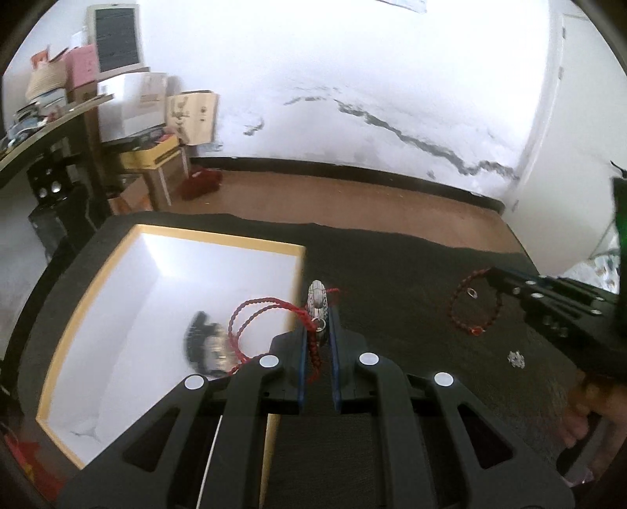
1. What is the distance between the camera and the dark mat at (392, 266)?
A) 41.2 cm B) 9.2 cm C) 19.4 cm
A
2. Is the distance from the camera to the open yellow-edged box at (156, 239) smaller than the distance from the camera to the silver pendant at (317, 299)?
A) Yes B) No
B
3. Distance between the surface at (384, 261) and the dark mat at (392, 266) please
1.7 cm
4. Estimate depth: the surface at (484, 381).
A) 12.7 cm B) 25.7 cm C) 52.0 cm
B
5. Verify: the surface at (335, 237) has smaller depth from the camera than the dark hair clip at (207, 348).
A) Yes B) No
B
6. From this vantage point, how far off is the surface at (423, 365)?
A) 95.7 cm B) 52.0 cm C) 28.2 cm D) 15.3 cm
C
